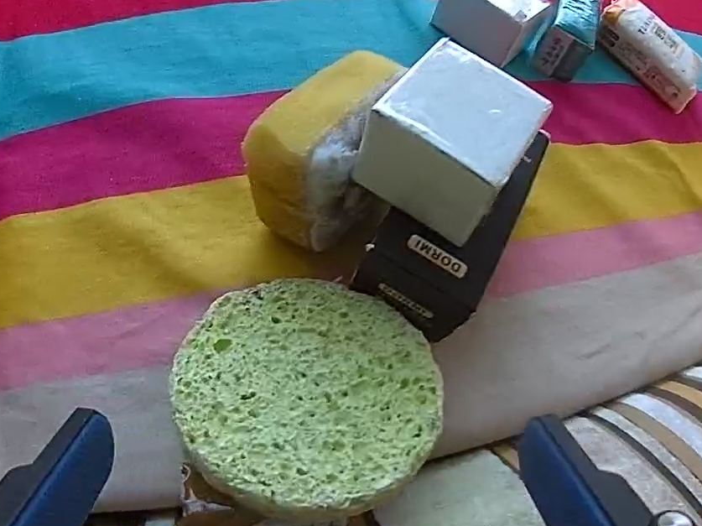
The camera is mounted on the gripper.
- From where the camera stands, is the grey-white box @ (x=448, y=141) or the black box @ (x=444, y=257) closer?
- the grey-white box
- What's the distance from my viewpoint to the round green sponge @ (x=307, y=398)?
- 14cm
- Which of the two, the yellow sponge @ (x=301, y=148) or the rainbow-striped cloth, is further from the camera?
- the rainbow-striped cloth
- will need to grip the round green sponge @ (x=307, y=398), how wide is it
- 8cm
